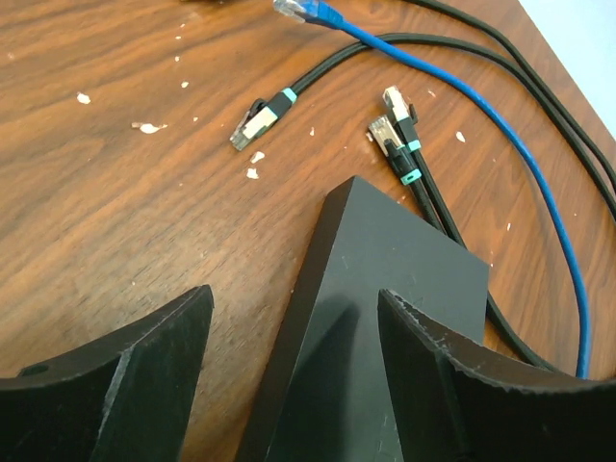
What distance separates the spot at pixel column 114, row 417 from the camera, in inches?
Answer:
The camera is 2.9 in from the spot at pixel column 114, row 417.
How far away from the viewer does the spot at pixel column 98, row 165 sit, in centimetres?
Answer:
Maybe 14.8 cm.
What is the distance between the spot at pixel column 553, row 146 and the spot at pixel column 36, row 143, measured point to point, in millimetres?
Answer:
My estimate is 408 mm.
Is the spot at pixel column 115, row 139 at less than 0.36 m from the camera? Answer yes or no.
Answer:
yes
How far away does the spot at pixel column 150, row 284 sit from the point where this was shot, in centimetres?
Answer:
Around 14.5 cm.
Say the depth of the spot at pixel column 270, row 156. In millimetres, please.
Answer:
Approximately 191 mm.
